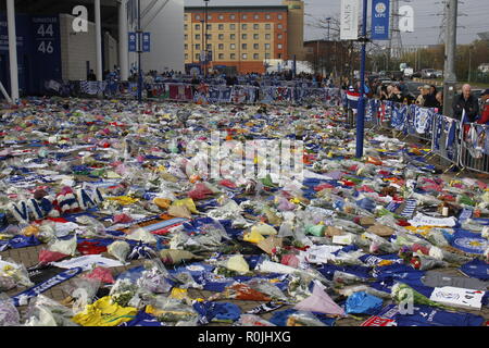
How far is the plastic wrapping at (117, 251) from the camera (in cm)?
686.3
